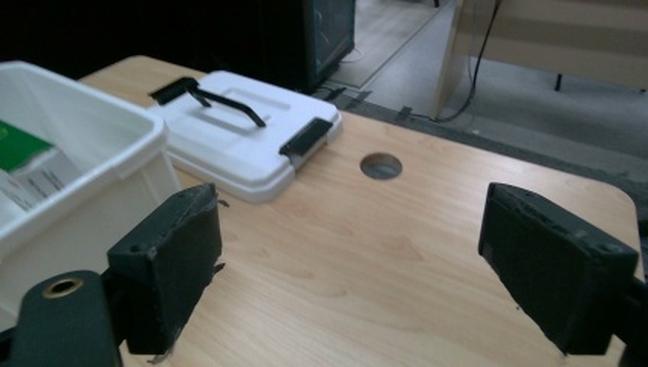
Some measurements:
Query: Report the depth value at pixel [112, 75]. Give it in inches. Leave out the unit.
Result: 23.0
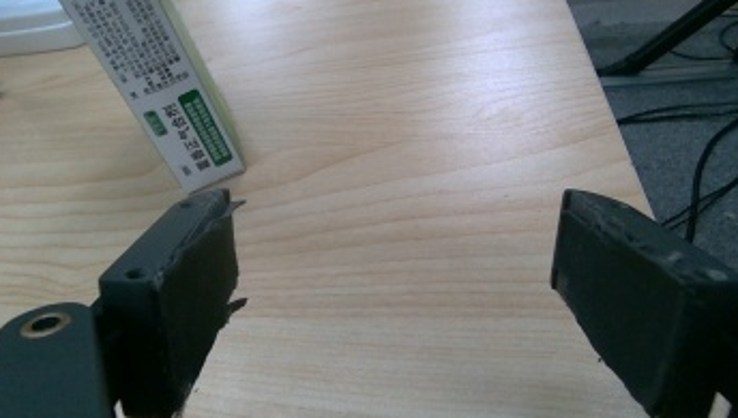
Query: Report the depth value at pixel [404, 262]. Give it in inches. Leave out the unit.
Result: 6.2
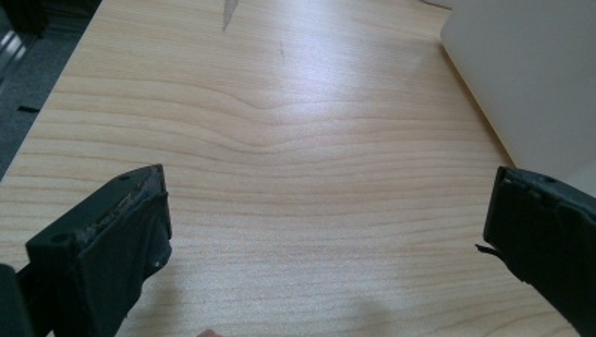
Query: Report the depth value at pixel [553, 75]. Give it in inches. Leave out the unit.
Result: 6.1
